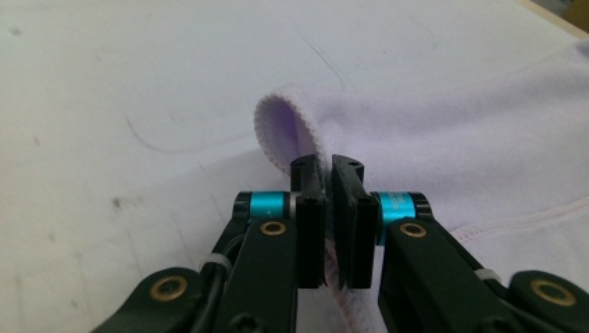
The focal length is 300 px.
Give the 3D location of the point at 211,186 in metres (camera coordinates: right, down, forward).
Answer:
(-0.042, 0.010, 0.153)

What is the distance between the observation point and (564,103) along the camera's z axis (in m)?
0.246

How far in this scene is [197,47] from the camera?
21.8 cm

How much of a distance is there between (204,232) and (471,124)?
0.613ft

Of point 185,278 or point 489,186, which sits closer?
point 185,278

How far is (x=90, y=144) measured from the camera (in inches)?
6.13

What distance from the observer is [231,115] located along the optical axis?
0.184 metres

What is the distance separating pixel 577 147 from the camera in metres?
0.216

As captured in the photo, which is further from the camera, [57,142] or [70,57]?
[70,57]

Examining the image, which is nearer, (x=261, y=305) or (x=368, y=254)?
(x=261, y=305)

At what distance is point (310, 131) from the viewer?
107 millimetres

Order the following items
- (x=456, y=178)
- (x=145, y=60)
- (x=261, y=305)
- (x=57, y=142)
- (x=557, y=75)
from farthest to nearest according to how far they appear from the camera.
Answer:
(x=557, y=75)
(x=145, y=60)
(x=456, y=178)
(x=57, y=142)
(x=261, y=305)

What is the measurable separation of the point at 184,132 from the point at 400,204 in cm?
13.1

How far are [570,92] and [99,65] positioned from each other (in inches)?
14.26

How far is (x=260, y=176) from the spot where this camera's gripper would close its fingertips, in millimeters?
56

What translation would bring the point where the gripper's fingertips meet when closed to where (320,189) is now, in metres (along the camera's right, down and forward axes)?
(-0.003, -0.001, -0.030)

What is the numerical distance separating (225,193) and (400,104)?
0.401 feet

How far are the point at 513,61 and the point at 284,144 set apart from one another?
0.281 metres

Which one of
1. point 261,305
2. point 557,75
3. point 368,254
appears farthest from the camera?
point 557,75

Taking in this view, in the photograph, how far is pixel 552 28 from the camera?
0.357m

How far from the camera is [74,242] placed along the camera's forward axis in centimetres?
12.7

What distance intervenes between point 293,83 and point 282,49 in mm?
41

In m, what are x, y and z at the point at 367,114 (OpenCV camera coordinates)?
(0.043, -0.031, 0.178)

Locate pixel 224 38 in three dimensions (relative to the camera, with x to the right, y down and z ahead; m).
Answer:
(-0.054, -0.099, 0.231)

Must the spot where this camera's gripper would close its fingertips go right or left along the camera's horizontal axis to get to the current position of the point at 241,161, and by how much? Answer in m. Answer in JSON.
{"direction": "left", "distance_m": 0.039}

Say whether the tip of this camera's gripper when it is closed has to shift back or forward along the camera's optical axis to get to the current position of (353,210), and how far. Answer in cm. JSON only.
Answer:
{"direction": "back", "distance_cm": 3.6}

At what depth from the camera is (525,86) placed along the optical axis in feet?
0.778
